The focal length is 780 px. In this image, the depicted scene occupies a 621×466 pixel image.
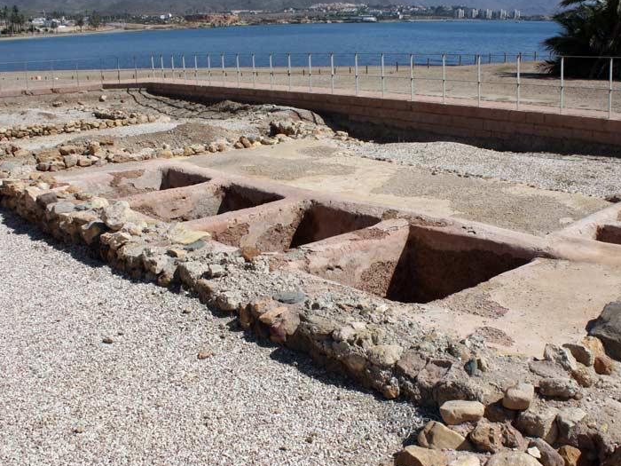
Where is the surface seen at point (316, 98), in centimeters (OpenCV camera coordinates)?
(16, -360, 2085)

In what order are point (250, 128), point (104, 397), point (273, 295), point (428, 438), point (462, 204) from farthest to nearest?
1. point (250, 128)
2. point (462, 204)
3. point (273, 295)
4. point (104, 397)
5. point (428, 438)

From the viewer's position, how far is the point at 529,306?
6.05 metres

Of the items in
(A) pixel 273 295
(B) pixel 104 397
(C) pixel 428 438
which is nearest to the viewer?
(C) pixel 428 438

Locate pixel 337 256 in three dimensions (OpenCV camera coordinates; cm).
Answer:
(27, 23, 764)

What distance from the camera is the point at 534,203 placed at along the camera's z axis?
950cm

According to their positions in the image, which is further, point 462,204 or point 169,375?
point 462,204

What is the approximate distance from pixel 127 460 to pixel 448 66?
32.0m

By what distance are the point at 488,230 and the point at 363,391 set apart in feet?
10.9

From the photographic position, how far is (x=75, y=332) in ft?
20.7

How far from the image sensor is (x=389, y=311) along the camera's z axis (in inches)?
224

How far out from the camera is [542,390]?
4.49 metres

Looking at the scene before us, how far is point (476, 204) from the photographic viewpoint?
31.2 ft

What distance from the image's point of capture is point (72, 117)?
22654 millimetres

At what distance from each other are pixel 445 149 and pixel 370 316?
30.1ft

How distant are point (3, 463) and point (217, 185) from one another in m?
6.87

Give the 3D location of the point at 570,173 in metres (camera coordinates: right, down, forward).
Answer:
(3.98, -0.91, 11.74)

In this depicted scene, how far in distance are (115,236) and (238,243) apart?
156cm

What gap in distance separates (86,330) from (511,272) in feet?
11.9

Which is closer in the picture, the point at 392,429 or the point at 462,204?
the point at 392,429

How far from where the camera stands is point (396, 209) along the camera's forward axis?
8.81 metres

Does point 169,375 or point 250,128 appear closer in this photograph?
point 169,375

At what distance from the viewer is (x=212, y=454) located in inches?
172
